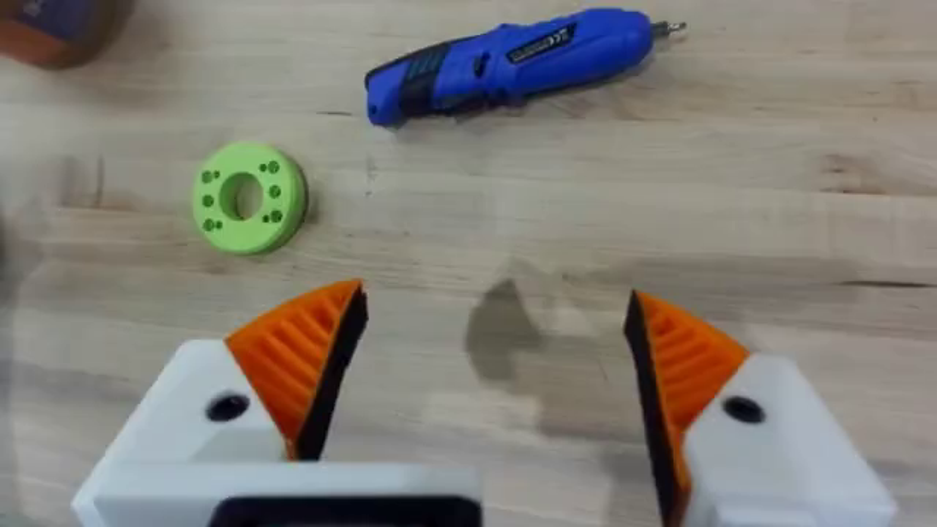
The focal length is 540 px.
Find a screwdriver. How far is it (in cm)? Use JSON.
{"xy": [504, 66], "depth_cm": 36.3}
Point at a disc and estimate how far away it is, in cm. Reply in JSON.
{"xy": [251, 196], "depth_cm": 43.2}
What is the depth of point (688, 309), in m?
0.369
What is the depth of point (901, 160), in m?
0.353
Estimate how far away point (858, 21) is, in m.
0.366
